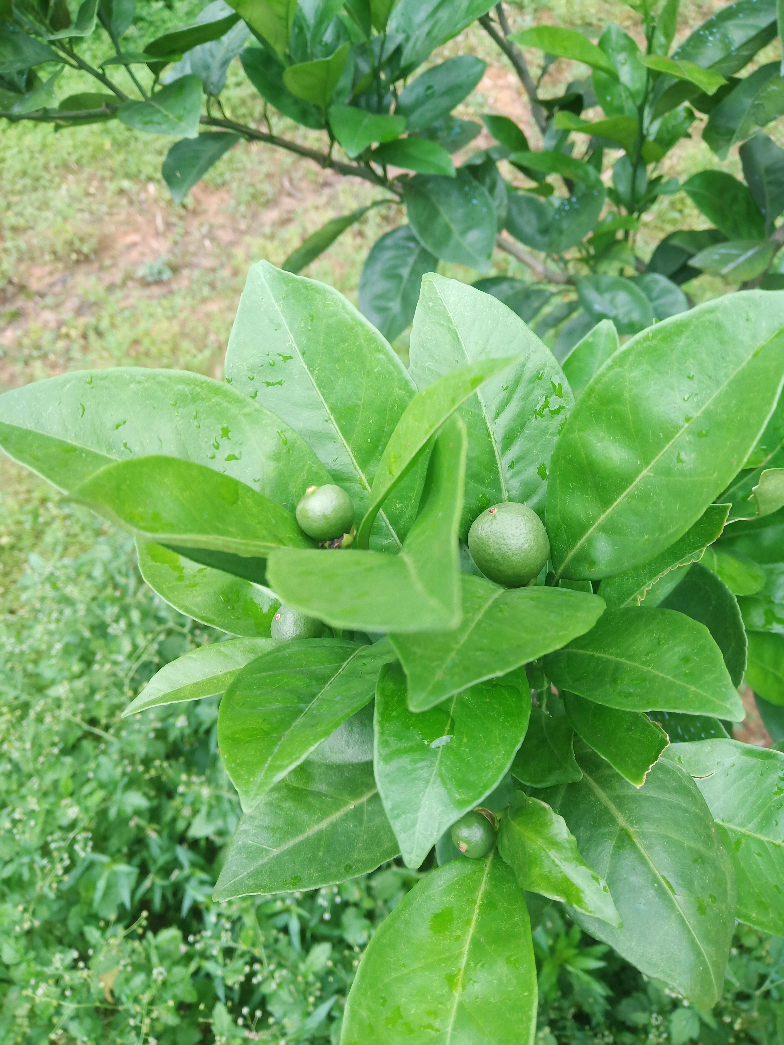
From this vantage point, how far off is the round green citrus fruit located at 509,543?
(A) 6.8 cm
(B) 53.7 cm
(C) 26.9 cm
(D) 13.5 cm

(C)

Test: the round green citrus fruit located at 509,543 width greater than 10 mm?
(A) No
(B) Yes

(B)

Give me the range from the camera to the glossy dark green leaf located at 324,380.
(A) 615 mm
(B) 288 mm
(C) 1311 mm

(B)

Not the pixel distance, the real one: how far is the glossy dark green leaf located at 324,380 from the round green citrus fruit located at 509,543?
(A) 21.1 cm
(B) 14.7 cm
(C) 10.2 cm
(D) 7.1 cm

(D)

